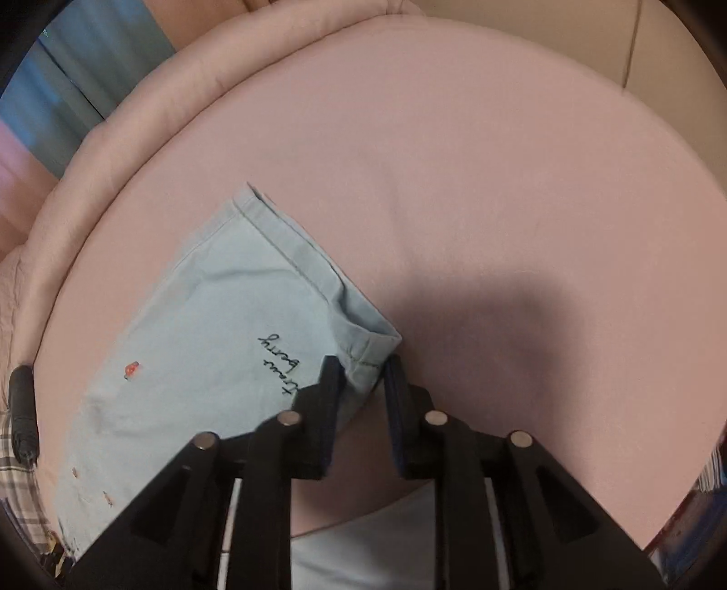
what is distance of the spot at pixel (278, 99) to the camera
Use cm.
29cm
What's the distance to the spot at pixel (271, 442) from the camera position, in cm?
7cm
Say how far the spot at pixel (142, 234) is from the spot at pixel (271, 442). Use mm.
337mm
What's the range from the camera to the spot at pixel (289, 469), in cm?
6cm
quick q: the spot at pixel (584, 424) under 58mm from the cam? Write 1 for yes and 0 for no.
0
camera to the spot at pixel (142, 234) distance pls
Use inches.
10in
